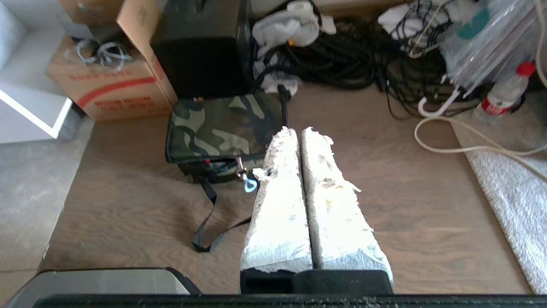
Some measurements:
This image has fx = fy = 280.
Question: How big is the plastic bottle along its longest side in cm?
Answer: 19.4

Question: How wide is the plastic bottle, for grasping purposes in cm?
Answer: 6.7

Question: What's the camera depth reading for the black strap at <207, 188> in cm?
Answer: 70.3

Question: Say the depth of the bag. Measure in cm.
Answer: 70.5

Question: What's the camera depth reading for the plastic bottle in cm?
Answer: 71.0

